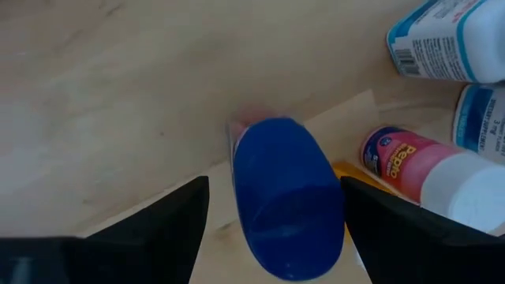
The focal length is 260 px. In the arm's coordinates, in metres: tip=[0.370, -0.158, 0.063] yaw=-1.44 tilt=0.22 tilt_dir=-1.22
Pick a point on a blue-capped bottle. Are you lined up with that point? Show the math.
Blue-capped bottle: at (288, 197)
Where the gripper would land: (277, 188)
Error right in the image ≈ -0.004 m
Error up in the image ≈ 0.009 m, after correcting for the viewing angle (in raw pixels, the point is below the landing spot)
Image right, in the arm's axes = (cos(yaw), sin(yaw)) = (cos(-1.44), sin(-1.44)) = (0.130, -0.991)
Image up, in the arm's axes = (-sin(yaw), cos(yaw)) = (0.991, 0.130)
Move = error right * image right + error up * image up = -0.004 * (0.130, -0.991) + 0.009 * (0.991, 0.130) = (0.008, 0.005) m
New position = tip + move = (0.370, -0.158) + (0.008, 0.005) = (0.378, -0.153) m
Length of the move = sqrt(0.008^2 + 0.005^2) = 0.009 m
Lined up (within 0.02 m)? 0.009 < 0.02, so yes
